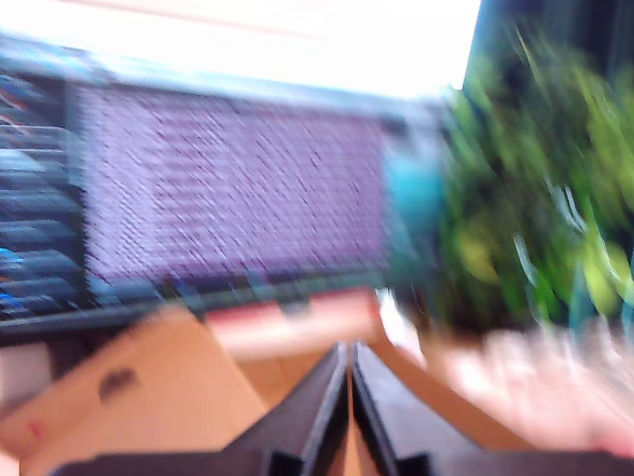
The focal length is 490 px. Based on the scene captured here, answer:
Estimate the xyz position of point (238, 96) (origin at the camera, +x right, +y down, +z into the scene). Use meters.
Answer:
(-0.086, -0.156, 0.549)

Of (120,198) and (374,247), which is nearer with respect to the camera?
(120,198)

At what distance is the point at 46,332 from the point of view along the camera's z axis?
0.48 meters

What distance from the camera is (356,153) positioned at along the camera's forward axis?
0.62 metres

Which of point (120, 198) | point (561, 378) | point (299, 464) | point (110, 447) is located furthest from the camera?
point (561, 378)

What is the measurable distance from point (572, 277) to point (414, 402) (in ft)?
2.59

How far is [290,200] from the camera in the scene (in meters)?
0.59

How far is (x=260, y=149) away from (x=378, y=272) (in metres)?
0.23

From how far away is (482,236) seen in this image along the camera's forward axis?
0.79 metres

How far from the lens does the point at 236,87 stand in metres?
0.55

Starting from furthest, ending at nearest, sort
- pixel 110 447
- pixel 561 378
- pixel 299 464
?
pixel 561 378 > pixel 110 447 > pixel 299 464

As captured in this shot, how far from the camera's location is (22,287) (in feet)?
1.52

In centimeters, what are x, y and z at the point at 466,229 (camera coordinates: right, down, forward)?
(23.8, -1.4, 76.9)

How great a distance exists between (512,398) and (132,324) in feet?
1.49

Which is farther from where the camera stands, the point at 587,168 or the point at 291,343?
the point at 587,168

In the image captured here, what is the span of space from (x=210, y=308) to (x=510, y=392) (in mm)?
387

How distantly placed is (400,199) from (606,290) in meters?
0.38

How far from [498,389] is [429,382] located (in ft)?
0.56

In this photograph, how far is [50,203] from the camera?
1.542 ft

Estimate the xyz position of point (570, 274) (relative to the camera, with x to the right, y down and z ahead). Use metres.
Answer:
(0.412, 0.060, 0.777)

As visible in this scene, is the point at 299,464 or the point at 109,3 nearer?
the point at 299,464

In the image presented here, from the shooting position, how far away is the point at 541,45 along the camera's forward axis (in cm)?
74.7

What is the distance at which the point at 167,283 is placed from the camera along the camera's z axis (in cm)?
52.6
